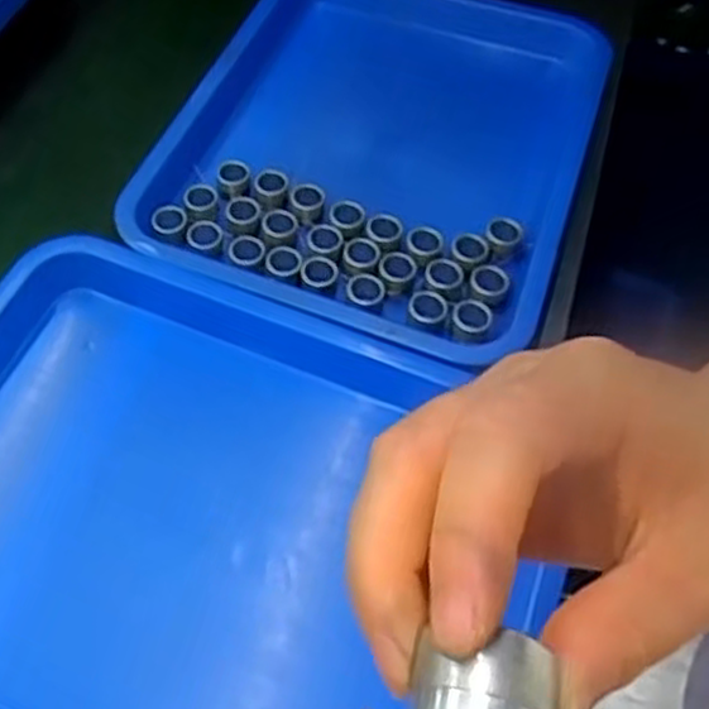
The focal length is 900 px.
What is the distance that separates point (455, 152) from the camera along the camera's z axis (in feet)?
2.779

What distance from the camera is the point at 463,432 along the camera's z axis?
18.0 cm

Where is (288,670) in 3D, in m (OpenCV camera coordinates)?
(-0.037, 0.164, 0.501)

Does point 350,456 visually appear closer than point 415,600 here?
No

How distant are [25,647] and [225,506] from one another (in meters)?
0.136

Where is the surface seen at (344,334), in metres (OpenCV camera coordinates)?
(-0.008, -0.014, 0.582)

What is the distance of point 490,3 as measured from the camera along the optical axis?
31.72 inches

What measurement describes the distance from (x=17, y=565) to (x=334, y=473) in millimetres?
192

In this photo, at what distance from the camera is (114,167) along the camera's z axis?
2.259ft

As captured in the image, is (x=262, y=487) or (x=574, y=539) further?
(x=262, y=487)

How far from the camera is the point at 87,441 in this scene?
56.6cm

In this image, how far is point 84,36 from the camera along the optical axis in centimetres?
83.3

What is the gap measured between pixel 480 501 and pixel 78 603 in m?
0.399

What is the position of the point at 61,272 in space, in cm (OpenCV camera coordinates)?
(-20.0, -5.6, 59.2)

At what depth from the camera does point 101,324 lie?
603 mm

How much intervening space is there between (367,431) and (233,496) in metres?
0.091

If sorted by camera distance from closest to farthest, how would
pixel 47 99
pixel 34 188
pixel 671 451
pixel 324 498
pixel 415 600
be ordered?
1. pixel 415 600
2. pixel 671 451
3. pixel 324 498
4. pixel 34 188
5. pixel 47 99

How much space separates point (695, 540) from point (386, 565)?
6.7 centimetres

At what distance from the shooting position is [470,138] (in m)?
0.846

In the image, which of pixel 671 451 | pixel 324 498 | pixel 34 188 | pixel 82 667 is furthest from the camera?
pixel 34 188

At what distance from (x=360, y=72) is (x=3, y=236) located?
0.376 meters

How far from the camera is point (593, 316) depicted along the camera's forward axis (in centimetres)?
124.9

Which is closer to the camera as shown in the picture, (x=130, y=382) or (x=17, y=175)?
(x=130, y=382)
